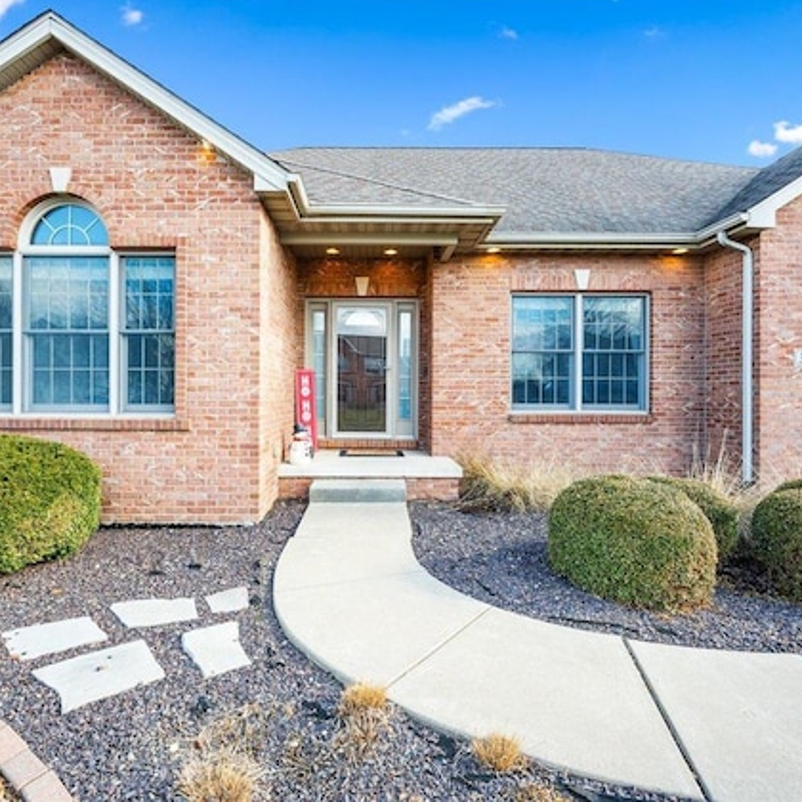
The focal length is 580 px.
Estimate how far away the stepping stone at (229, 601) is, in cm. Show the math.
Edges: (207, 606), (249, 596)
True size ≈ 30.7 cm
Apparent size = √((249 − 207)² + (606 − 596)²) = 43 px
Depth = focal length × true size ÷ apparent size = 580 × 30.7 ÷ 43 = 414.1 cm
